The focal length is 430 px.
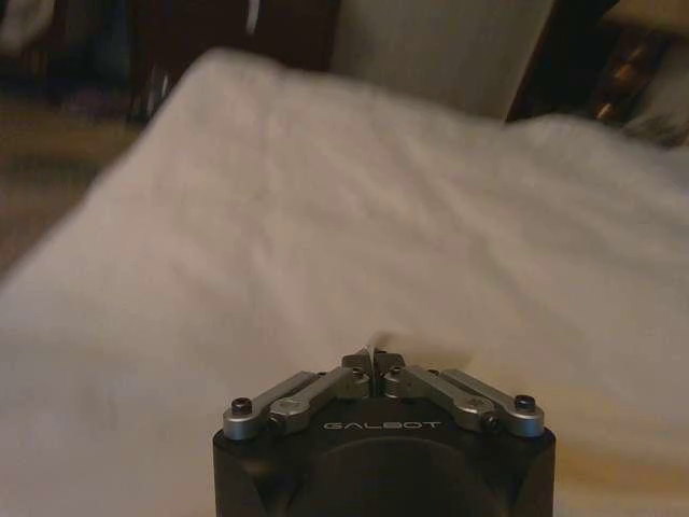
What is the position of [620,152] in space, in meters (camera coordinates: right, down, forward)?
(0.760, -0.307, 1.165)

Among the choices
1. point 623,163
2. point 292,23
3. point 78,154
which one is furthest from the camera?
point 292,23

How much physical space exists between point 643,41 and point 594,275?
2.10 m

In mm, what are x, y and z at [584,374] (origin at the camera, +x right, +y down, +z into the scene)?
(238, 111, 422)

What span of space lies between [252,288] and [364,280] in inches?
4.51

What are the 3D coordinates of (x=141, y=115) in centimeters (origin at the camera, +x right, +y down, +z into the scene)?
(-119.3, -86.0, 245.8)

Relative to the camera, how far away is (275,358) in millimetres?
333

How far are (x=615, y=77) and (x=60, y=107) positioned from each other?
2979 millimetres

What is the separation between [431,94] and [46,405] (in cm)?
350.6

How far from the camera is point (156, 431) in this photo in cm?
25.7

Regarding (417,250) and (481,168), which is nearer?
(417,250)

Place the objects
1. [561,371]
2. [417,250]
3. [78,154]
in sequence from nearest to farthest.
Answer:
[561,371], [417,250], [78,154]

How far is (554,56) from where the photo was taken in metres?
3.11

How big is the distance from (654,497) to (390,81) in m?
3.32

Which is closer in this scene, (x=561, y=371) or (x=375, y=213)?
(x=561, y=371)

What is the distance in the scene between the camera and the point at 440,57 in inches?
125.85

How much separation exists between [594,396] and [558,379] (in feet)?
0.12

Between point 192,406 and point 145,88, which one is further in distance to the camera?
point 145,88

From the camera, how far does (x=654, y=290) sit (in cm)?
58.7

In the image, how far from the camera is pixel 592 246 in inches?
26.61

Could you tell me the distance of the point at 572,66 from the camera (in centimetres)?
307.4

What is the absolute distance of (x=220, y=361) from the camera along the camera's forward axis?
1.039 ft

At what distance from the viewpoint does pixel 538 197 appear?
0.85 m
